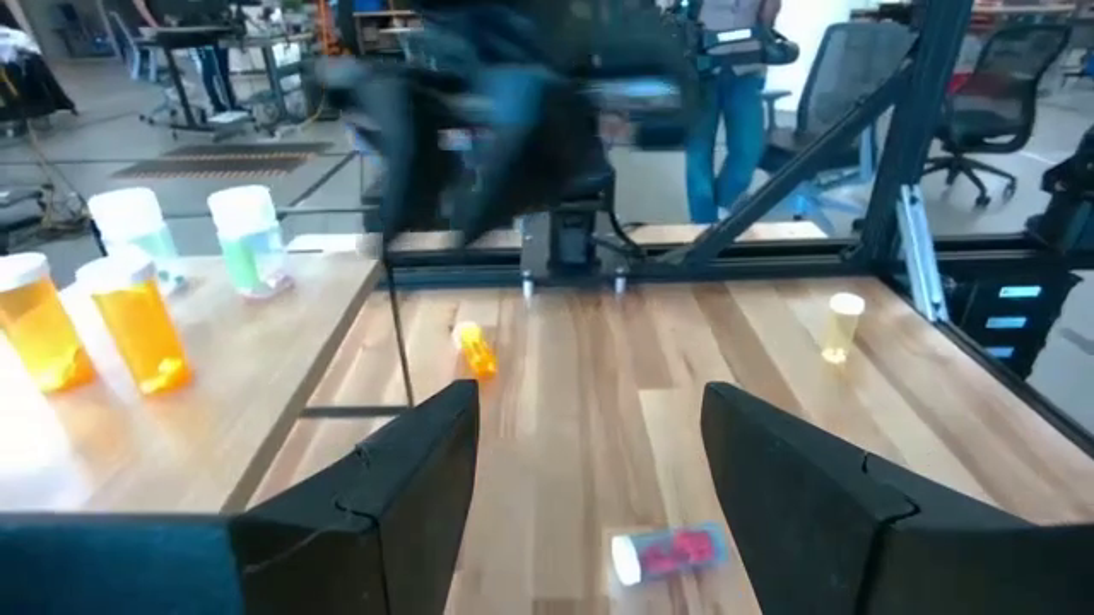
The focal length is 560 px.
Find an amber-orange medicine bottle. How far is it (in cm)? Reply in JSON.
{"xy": [115, 275], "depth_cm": 24.0}
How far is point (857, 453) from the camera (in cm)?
7.6
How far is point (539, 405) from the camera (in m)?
0.476
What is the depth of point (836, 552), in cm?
6.7
